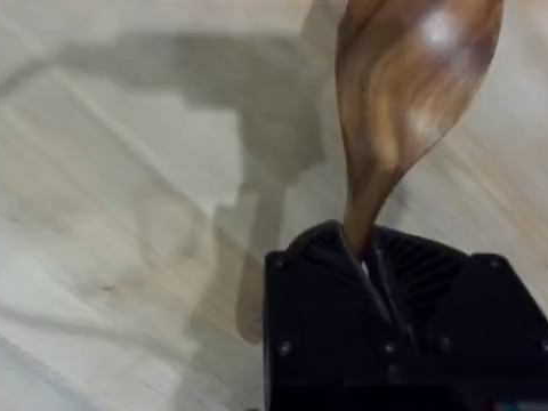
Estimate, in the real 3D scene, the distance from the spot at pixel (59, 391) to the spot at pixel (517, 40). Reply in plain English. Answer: It's about 36.9 cm.
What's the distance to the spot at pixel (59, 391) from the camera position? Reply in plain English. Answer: It's about 25.5 cm away.
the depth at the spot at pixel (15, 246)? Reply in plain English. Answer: Its depth is about 23.7 cm.
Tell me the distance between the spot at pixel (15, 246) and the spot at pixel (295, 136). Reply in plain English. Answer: Approximately 17.9 cm.
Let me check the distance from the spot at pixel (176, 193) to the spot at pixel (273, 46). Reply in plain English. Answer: Somewhere around 10.5 cm.
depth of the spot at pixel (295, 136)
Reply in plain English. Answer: That's 26.0 cm.
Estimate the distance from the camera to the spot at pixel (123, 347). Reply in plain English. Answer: 25.9 cm.
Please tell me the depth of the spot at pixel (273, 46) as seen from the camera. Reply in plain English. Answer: The camera is 24.8 cm from the spot at pixel (273, 46).
